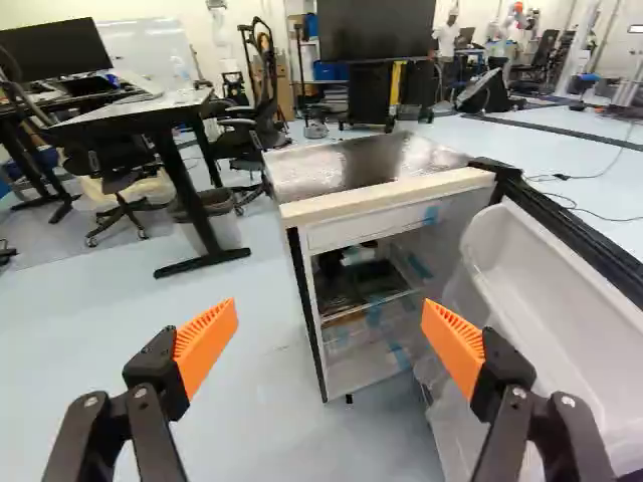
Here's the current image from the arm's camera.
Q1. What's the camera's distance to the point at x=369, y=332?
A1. 914 millimeters

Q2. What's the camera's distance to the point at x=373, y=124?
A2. 4026 millimeters

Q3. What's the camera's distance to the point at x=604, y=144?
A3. 2974 millimeters

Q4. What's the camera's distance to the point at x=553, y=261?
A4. 367 millimeters

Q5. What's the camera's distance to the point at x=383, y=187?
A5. 448 millimeters

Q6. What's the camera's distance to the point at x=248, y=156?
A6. 1674 millimeters

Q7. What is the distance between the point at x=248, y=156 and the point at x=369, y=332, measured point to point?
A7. 1434 millimeters

